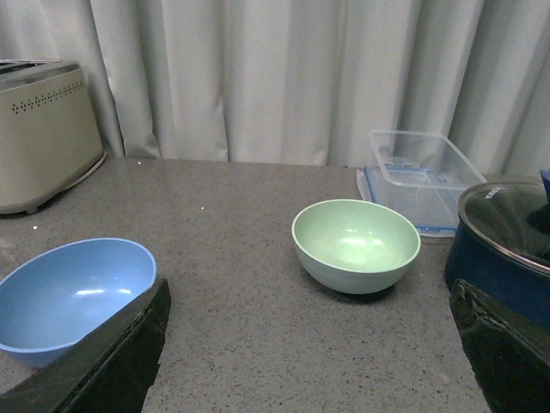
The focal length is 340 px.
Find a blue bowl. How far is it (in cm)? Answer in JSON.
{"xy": [62, 294], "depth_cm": 34.8}
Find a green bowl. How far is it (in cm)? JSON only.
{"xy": [357, 247], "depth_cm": 42.2}
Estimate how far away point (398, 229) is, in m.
0.396
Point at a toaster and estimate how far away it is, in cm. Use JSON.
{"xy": [50, 142], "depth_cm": 52.9}
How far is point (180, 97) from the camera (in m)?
0.619
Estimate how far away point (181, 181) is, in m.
0.617
